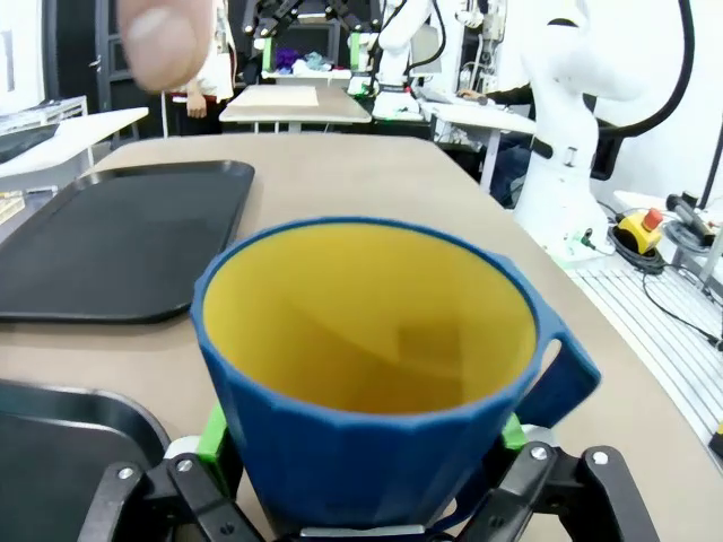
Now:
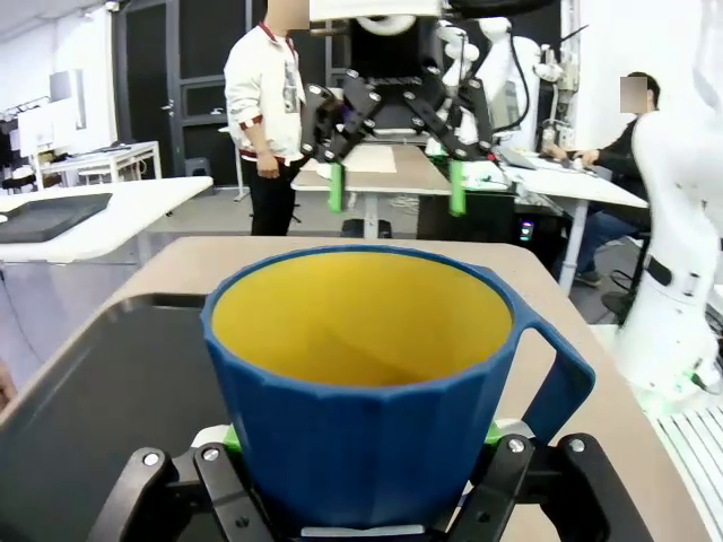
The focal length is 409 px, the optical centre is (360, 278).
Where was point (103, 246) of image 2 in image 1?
[53, 160]
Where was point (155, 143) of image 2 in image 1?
[83, 98]
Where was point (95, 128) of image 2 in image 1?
[23, 89]
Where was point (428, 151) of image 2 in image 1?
[350, 91]
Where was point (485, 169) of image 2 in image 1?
[402, 101]
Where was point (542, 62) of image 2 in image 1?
[466, 10]
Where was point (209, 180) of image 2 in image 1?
[146, 110]
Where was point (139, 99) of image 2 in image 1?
[67, 57]
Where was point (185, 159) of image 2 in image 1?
hidden
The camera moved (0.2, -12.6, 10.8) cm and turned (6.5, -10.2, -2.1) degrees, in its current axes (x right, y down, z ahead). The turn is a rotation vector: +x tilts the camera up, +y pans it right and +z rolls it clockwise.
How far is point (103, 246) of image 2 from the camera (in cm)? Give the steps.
In image 1: (53, 160)
Lens distortion: too large to triangulate
Depth by eye ~ 67.1 cm
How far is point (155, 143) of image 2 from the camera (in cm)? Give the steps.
In image 1: (83, 98)
Lens distortion: too large to triangulate
Depth by eye ~ 362.1 cm
